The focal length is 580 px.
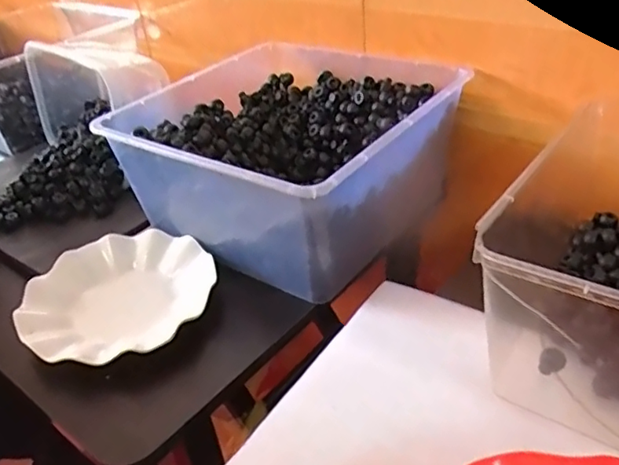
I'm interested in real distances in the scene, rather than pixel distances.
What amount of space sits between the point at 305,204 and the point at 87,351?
0.239m

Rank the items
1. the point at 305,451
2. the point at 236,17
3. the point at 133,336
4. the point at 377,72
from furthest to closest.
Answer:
the point at 236,17
the point at 377,72
the point at 133,336
the point at 305,451

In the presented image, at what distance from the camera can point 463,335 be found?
1.630ft

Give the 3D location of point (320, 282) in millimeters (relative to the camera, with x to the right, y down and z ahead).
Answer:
(11, 47, 547)

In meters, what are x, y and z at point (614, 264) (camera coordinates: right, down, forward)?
(0.268, 0.028, 0.511)

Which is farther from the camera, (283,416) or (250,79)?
(250,79)

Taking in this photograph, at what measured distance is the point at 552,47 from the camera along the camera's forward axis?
0.579 m

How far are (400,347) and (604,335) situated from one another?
0.519 feet

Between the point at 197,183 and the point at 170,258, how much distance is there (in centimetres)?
10.0

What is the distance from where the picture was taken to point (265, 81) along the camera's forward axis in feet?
2.540

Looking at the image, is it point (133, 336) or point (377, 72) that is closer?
point (133, 336)

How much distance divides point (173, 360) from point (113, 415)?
77 mm

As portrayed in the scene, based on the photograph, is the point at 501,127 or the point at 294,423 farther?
the point at 501,127

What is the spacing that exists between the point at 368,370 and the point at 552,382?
0.134m

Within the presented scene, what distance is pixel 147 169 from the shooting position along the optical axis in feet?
2.016

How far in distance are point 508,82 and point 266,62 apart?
317mm

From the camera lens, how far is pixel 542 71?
59.1 centimetres

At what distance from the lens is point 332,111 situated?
68.4 centimetres

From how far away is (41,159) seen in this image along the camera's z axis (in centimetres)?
77.1

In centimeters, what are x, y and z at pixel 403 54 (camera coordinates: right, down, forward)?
(11.1, -21.0, 68.7)

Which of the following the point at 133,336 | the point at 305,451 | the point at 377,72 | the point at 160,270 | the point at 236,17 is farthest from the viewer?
the point at 236,17

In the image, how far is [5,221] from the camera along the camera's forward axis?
702 mm

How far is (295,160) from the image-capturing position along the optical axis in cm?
66.4
